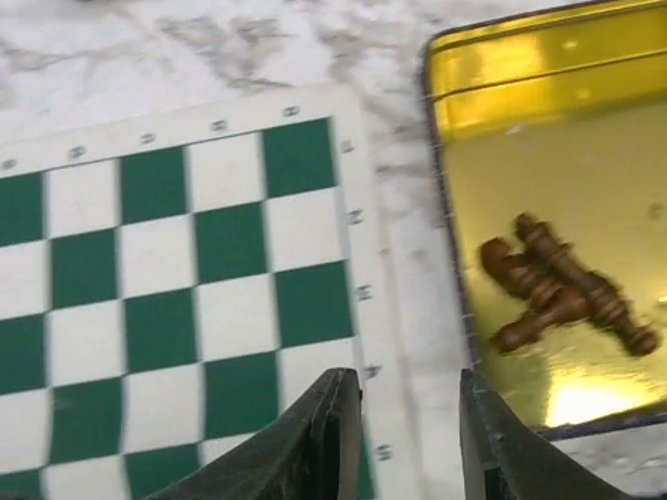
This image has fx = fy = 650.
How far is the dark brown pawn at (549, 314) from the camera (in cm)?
27.3
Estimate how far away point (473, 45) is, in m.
0.271
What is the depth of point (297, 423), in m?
0.106
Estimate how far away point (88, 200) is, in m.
0.322
